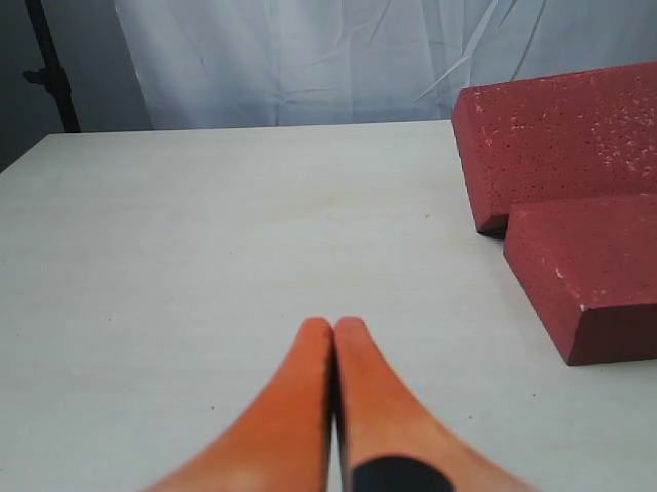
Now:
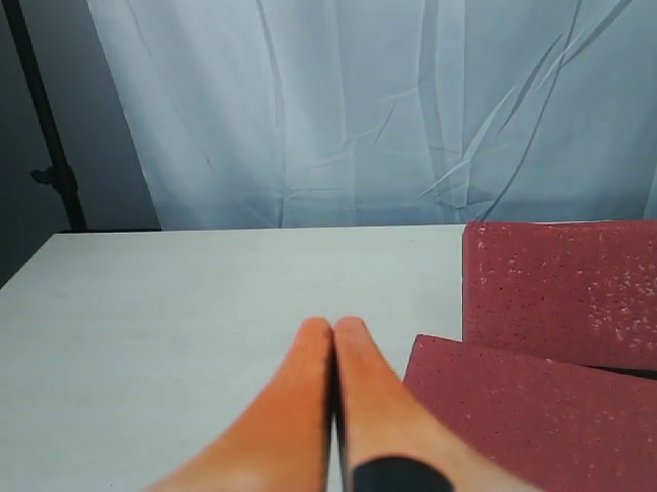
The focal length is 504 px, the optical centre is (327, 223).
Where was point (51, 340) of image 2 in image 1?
[44, 214]
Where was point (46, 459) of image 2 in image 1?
[38, 303]
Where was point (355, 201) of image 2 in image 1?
[353, 103]
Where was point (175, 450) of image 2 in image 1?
[168, 294]
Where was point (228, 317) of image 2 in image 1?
[222, 195]
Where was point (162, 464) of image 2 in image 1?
[155, 305]
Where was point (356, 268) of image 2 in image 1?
[352, 156]
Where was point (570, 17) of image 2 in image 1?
out of view
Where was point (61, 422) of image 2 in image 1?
[53, 275]
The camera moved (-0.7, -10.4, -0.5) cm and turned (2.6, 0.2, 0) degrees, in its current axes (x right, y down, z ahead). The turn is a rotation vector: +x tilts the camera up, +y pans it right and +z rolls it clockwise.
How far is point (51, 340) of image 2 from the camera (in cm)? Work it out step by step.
In image 1: (44, 214)
Lens distortion: small
Without the rotation = (44, 214) rotated by (-2.6, -0.2, 0) degrees = (42, 237)
Shift in y = 237 − 340 = -103 px
Pixels from centre = 237 − 223 = 14 px
Depth = (focal length × move down − pixels from centre × move ahead) ÷ shift = (504 × (-10.4) − 14 × (-0.5)) ÷ (-103) = (-5241.6 − (-7)) ÷ (-103) = -5234.6 ÷ (-103) = 50.8 cm
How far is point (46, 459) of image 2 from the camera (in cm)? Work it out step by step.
In image 1: (38, 303)
Lens distortion: small
Without the rotation = (38, 303) rotated by (-2.6, -0.2, 0) degrees = (33, 327)
Shift in y = 327 − 459 = -132 px
Pixels from centre = 327 − 223 = 104 px
Depth = (focal length × move down − pixels from centre × move ahead) ÷ shift = (504 × (-10.4) − 104 × (-0.5)) ÷ (-132) = (-5241.6 − (-52)) ÷ (-132) = -5189.6 ÷ (-132) = 39.3 cm
